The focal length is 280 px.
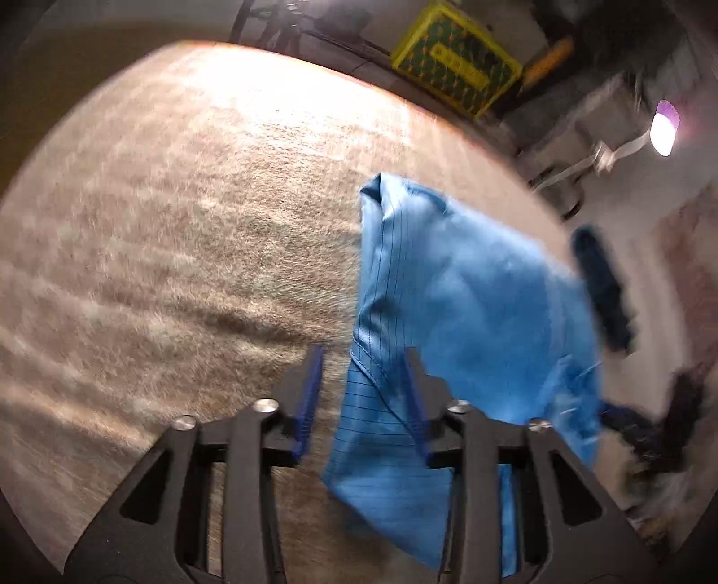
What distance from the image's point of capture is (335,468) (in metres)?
0.11

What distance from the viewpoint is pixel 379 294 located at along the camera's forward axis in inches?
5.69

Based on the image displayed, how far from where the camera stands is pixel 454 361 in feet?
0.50

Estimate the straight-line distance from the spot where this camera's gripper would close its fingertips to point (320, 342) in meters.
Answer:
0.03

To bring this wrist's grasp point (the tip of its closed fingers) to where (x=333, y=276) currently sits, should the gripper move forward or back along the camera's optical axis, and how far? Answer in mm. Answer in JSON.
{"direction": "forward", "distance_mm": 41}

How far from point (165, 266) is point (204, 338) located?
0.05m

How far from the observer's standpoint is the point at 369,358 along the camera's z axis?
130 millimetres

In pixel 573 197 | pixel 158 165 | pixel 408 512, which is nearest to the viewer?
pixel 408 512

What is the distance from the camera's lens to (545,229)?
41.4 cm

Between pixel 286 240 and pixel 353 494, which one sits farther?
pixel 286 240

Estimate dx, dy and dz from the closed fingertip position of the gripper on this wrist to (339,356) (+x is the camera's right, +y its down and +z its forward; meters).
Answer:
(-0.012, 0.006, 0.022)

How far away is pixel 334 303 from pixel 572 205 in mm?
1406

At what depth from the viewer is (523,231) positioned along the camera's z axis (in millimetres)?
345

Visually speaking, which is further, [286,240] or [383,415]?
[286,240]

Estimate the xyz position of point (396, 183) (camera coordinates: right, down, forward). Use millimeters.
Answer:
(26, -72, 188)

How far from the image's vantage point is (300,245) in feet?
0.56

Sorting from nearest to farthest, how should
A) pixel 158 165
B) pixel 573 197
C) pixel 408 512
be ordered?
pixel 408 512 → pixel 158 165 → pixel 573 197

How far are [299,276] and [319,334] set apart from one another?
0.04 m

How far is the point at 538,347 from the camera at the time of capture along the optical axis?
18.2 cm

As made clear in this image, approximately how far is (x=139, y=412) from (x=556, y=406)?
27.8 cm

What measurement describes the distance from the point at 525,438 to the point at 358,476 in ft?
0.27

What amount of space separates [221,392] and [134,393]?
48mm

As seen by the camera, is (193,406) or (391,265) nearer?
(193,406)

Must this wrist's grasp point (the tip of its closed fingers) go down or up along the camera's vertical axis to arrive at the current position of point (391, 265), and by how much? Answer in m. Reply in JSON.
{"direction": "up", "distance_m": 0.045}

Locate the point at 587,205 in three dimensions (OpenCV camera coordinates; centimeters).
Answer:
(133.7, -46.7, 117.1)

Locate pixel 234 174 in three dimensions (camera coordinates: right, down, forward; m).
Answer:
(-0.086, -0.075, 0.166)

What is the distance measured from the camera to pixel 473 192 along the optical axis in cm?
30.6
